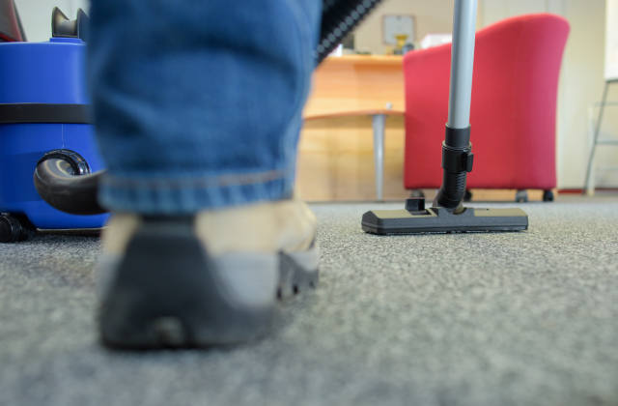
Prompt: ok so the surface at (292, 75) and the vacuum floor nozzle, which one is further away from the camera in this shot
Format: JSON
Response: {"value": "vacuum floor nozzle"}

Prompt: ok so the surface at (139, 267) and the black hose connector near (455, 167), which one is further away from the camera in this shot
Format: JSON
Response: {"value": "black hose connector near (455, 167)"}

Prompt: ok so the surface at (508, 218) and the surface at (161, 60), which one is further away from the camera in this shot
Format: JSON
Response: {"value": "surface at (508, 218)"}

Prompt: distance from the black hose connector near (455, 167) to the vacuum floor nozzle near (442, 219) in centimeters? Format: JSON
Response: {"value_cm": 9.4}

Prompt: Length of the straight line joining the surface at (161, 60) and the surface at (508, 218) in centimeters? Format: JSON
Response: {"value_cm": 67.2}

